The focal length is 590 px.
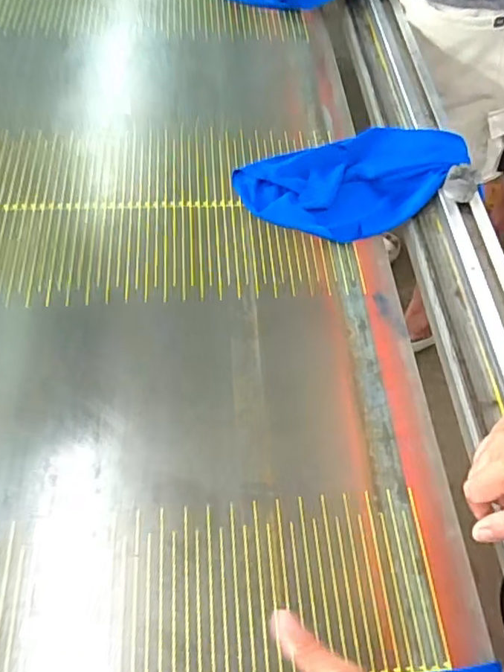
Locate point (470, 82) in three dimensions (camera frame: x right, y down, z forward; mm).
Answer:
(353, -410, 911)

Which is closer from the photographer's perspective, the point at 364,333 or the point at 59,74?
the point at 364,333

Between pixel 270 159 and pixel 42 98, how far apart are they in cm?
37.8

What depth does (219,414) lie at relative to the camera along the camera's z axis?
22.07 inches

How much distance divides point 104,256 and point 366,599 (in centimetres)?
43.6

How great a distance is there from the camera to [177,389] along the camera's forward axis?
577 millimetres

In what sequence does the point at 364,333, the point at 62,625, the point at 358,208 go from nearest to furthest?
the point at 62,625 → the point at 364,333 → the point at 358,208

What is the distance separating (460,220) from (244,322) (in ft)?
0.939

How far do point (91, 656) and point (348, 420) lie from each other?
28.3 centimetres

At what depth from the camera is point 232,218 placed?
0.698 metres

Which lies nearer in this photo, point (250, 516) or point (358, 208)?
point (250, 516)

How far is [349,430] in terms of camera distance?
556 mm

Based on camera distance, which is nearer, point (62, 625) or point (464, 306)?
point (62, 625)

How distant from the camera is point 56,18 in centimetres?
87.7

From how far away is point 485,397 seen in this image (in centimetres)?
57.2

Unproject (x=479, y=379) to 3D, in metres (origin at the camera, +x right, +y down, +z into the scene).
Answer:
(0.231, 0.043, 0.583)

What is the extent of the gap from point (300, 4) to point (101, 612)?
907 mm

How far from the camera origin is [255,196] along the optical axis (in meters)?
0.698

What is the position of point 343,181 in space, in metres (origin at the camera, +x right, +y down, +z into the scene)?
(0.115, -0.194, 0.725)

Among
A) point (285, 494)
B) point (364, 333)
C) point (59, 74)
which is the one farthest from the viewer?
point (59, 74)

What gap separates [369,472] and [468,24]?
695mm

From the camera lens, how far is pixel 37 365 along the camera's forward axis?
58.7 cm

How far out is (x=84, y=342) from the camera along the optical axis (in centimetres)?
59.6
